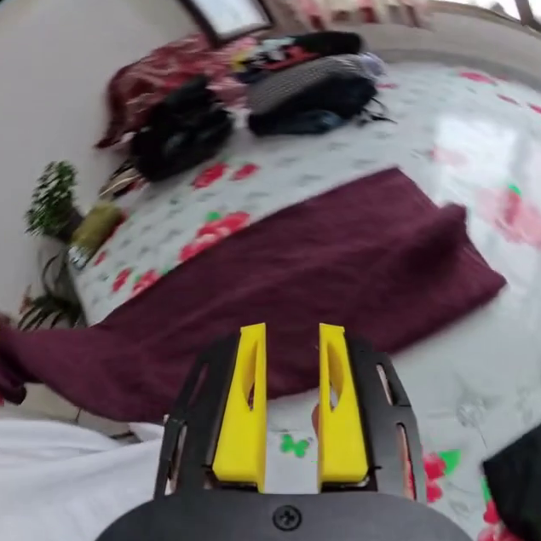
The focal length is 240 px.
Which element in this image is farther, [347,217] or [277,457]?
[347,217]

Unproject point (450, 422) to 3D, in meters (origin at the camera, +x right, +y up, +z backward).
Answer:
(0.245, -0.185, -0.216)

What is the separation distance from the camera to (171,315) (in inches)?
20.56

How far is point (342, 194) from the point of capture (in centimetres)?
53.3

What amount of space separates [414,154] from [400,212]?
26.2 centimetres

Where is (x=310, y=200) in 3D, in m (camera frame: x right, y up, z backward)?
(0.092, 0.167, -0.557)

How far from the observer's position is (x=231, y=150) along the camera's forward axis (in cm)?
104.3

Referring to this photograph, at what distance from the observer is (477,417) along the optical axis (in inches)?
7.91

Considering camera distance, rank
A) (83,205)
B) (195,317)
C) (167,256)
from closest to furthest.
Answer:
1. (195,317)
2. (167,256)
3. (83,205)

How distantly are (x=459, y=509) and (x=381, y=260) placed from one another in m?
0.399

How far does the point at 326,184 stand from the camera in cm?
60.3

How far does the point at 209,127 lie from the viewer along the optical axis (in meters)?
1.043

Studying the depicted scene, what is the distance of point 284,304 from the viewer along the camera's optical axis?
41.2cm

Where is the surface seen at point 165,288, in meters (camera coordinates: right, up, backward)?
(-0.276, -0.037, -0.598)

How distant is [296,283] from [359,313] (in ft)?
0.405

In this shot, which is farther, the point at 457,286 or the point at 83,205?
the point at 83,205

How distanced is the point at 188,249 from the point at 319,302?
1.515ft

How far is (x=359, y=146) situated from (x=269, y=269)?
503 mm

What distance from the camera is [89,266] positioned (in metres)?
1.128

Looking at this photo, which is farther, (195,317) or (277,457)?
(195,317)

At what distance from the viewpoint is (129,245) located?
951mm

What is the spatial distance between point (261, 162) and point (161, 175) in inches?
26.69

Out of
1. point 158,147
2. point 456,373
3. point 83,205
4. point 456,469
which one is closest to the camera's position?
point 456,469
